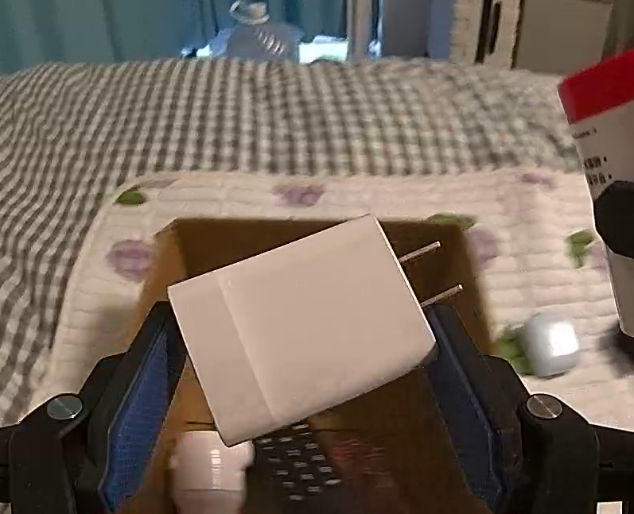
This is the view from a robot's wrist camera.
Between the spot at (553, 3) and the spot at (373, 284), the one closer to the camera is the spot at (373, 284).
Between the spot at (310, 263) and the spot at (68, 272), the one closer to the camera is the spot at (310, 263).
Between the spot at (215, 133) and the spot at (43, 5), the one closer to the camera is the spot at (215, 133).
